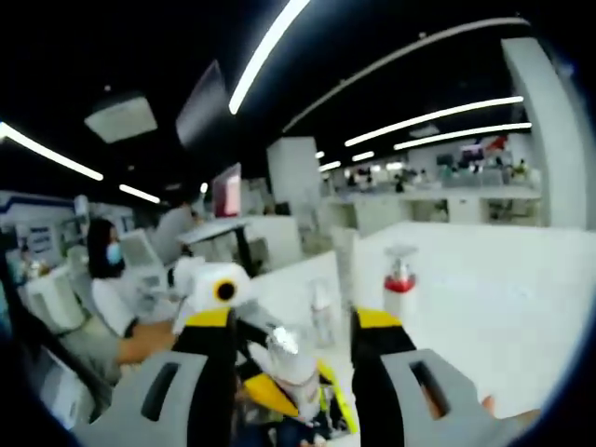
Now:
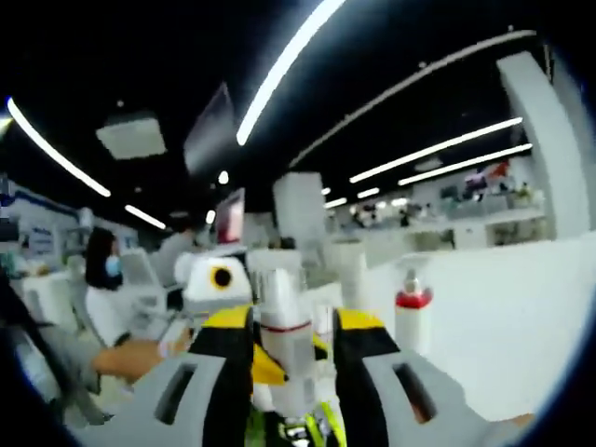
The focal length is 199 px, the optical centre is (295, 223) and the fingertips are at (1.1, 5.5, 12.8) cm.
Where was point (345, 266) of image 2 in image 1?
[340, 247]
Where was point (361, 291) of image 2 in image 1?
[355, 268]
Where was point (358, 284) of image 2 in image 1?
[352, 262]
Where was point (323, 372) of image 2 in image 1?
[325, 341]
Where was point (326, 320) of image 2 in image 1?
[324, 296]
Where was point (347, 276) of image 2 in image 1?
[342, 255]
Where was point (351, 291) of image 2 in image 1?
[346, 268]
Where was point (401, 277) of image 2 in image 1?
[392, 262]
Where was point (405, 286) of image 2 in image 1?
[393, 272]
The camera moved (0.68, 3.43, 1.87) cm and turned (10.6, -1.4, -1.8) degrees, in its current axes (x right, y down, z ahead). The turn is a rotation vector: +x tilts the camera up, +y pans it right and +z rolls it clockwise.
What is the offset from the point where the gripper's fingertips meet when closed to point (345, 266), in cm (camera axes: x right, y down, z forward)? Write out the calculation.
Same point in image 1: (340, 247)
Lens distortion: small
Without the rotation = (340, 247) rotated by (-10.6, 1.4, 1.8) degrees = (346, 287)
Shift in y = 287 - 266 = 21 px
Pixels from centre = 287 - 223 = 64 px
Depth = (focal length * move down - pixels from centre * move ahead) / shift = (199 * 3.43 - 64 * 1.87) / 21 = (682.57 - 119.68) / 21 = 562.89 / 21 = 26.8 cm
Right of the camera ~ 7.1 cm
Down from the camera ~ 6.1 cm
From the fingertips = (right, down, depth) - fingertips = (7.1, 6.1, 26.8) - (1.1, 5.5, 12.8) = (6.0, 0.6, 14.0) cm
Between the fingers? no
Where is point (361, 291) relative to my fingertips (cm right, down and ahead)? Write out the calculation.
Same point in image 1: (355, 268)
Lens distortion: too large to triangulate
Depth ~ 23.9 cm
Right of the camera ~ 8.7 cm
Down from the camera ~ 9.0 cm
From the fingertips = (right, down, depth) - fingertips = (8.7, 9.0, 23.9) - (1.1, 5.5, 12.8) = (7.6, 3.5, 11.1) cm
Between the fingers? no
